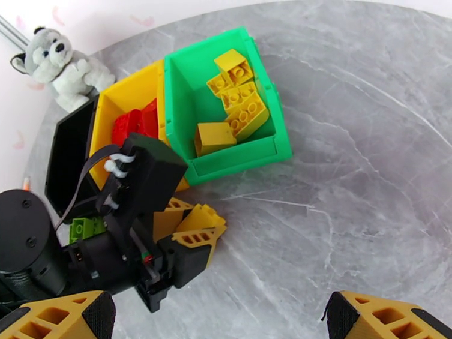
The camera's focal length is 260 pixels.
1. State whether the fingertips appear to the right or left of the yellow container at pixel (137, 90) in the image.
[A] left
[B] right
[B] right
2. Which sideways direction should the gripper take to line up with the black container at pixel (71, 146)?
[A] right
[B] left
[B] left
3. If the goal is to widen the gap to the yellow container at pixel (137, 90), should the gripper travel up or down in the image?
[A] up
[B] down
[B] down
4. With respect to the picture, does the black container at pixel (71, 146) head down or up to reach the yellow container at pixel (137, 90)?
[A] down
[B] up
[B] up
